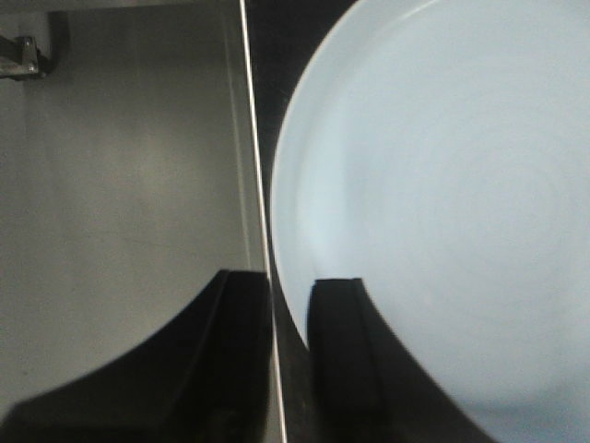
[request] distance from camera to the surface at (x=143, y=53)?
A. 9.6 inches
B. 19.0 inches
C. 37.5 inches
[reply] C
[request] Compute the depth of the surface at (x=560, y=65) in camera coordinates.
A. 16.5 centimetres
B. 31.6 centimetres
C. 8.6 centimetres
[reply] A
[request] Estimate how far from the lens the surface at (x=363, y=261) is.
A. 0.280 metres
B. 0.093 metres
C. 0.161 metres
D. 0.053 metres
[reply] C
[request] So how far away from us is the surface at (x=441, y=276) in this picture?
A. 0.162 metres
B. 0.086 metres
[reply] A
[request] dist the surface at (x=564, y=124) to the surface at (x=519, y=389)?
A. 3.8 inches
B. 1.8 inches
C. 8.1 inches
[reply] A
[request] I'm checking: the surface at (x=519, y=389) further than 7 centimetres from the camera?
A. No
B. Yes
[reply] B
